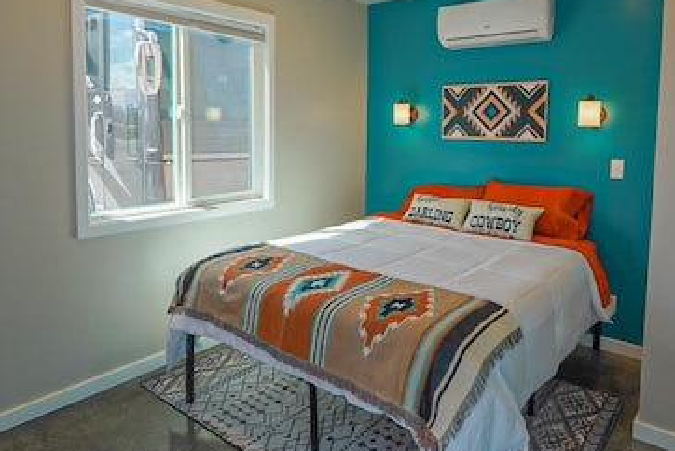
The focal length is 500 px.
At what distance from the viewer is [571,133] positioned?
3.29 m

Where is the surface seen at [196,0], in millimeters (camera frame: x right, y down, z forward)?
(-852, -1372, 2894)

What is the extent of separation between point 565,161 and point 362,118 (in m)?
1.77

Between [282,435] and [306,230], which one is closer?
[282,435]

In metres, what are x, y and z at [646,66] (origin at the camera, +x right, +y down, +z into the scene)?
(1.93, -1.00, 2.92)

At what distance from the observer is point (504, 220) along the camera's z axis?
319 cm

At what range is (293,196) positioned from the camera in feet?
12.6

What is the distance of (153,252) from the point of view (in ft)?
9.95

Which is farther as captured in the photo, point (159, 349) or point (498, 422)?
point (159, 349)

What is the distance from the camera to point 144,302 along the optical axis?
3.03 m

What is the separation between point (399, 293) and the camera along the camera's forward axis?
7.04ft

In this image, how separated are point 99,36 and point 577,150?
3060 millimetres

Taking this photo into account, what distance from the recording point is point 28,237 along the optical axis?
250cm

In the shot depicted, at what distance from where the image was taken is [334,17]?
3878 mm

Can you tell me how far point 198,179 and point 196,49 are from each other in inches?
33.6

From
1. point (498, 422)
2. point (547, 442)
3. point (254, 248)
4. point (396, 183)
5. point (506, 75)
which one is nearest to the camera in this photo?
point (498, 422)

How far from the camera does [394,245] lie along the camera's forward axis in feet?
9.73

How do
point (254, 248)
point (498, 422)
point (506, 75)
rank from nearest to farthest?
point (498, 422)
point (254, 248)
point (506, 75)

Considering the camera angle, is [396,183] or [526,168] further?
[396,183]

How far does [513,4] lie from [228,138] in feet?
7.12

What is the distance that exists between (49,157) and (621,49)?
3.38 metres

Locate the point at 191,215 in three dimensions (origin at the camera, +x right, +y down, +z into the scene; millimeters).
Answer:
(-908, -83, 3154)

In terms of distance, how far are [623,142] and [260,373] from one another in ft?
8.79
